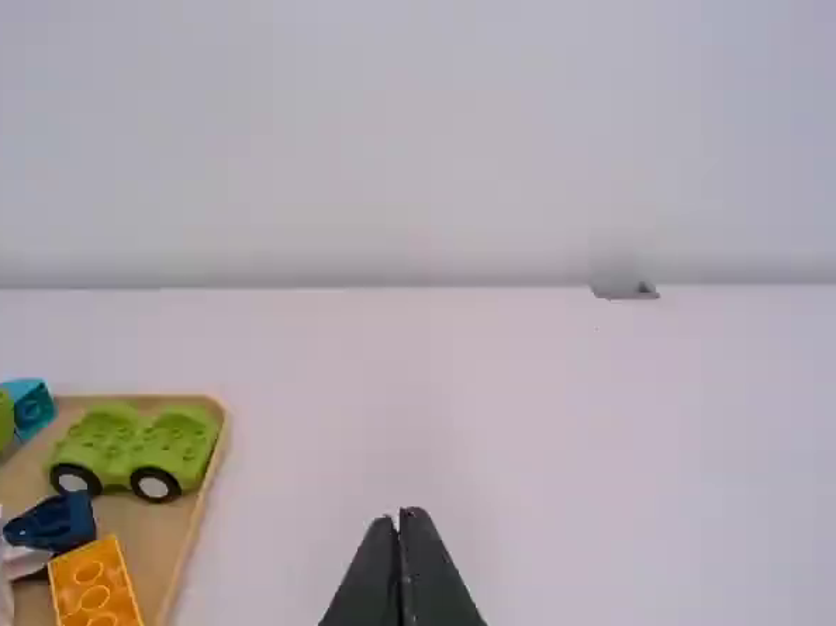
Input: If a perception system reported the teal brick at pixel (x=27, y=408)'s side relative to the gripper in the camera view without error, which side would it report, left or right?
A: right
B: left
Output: B
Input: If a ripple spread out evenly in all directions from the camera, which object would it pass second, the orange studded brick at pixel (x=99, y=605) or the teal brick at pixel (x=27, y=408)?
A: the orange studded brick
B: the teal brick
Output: B
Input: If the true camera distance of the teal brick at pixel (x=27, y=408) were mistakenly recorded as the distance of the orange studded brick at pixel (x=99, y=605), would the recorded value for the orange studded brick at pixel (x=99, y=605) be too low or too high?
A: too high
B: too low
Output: A
